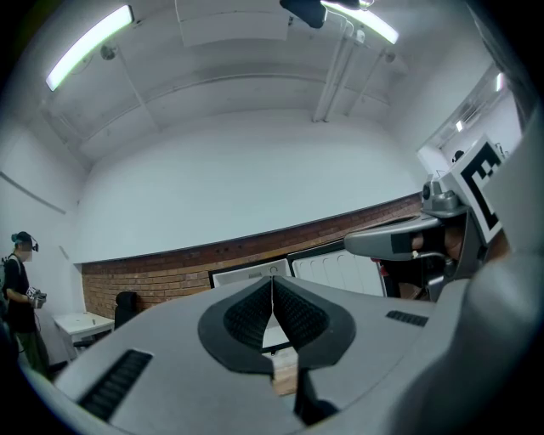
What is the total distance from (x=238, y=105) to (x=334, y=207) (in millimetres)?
1755

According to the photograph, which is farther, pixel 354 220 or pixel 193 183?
pixel 354 220

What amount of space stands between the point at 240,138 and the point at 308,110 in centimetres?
130.1

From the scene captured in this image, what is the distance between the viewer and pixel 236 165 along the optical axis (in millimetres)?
1112

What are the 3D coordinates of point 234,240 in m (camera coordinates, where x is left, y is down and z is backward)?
(0.312, 0.203, -1.023)

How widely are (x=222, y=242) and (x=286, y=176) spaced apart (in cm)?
78.7

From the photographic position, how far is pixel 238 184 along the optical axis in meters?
1.046

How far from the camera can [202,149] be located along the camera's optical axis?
3.746 ft

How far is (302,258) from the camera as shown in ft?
1.616

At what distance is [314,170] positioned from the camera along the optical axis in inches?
47.15

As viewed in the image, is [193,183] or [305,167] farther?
[305,167]

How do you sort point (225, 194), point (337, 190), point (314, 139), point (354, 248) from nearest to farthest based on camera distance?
point (354, 248) → point (225, 194) → point (337, 190) → point (314, 139)

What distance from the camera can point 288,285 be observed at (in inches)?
3.43

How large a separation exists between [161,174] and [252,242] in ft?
3.664

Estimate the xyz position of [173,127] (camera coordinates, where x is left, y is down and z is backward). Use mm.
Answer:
(1285, -1173, -1230)

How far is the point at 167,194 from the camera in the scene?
94.4 cm

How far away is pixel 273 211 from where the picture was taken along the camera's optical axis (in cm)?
100.4
